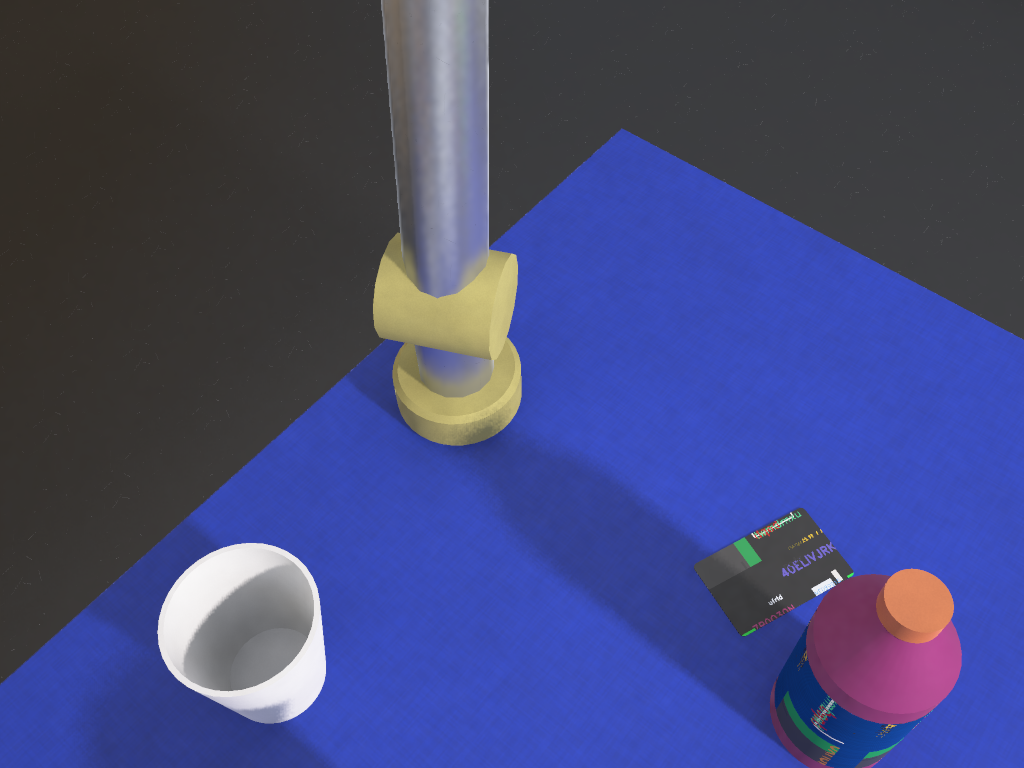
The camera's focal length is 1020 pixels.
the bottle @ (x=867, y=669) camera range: 0.47 m
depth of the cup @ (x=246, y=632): 0.61 m
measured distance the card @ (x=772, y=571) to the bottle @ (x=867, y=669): 0.17 m
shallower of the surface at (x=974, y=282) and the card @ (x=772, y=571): the card @ (x=772, y=571)
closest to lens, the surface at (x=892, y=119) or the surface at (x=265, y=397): the surface at (x=265, y=397)
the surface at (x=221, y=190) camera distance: 2.02 m
